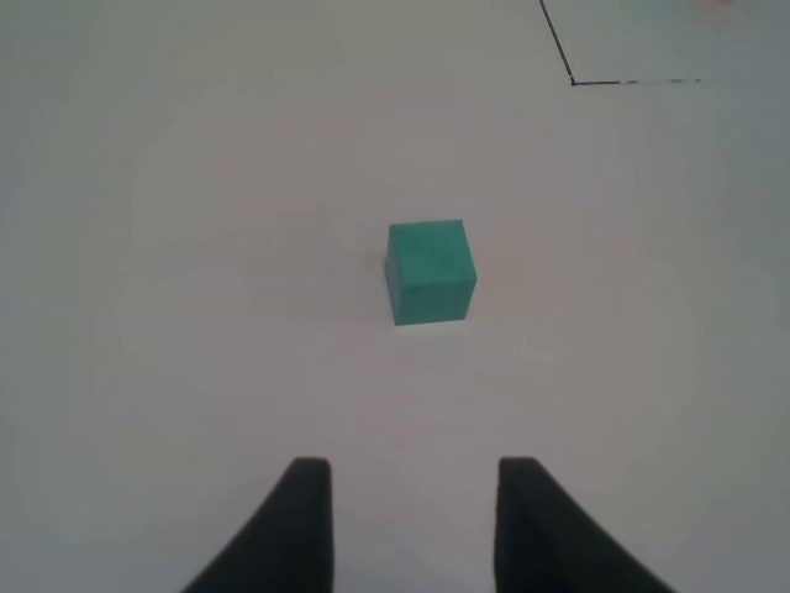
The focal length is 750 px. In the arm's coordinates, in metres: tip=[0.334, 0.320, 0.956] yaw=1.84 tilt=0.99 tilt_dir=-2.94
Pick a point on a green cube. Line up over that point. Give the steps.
Green cube: pixel (431, 273)
Where the gripper would land: below the picture
Error right in the picture ~ 0.032 m
Error up in the picture ~ 0.173 m
Picture right, in the arm's axes = (cos(yaw), sin(yaw)) = (cos(1.84), sin(1.84)) = (-0.266, 0.964)
Picture up, in the arm's axes = (-sin(yaw), cos(yaw)) = (-0.964, -0.266)
Move = error right * picture right + error up * picture up = 0.032 * (-0.266, 0.964) + 0.173 * (-0.964, -0.266) = (-0.175, -0.015) m
Goal = tip + move = (0.334, 0.320) + (-0.175, -0.015) = (0.159, 0.305) m
Distance to move = sqrt((-0.175)**2 + (-0.015)**2) = 0.176 m
Lined up to begin with (within 0.02 m)? 0.176 >= 0.02, so no
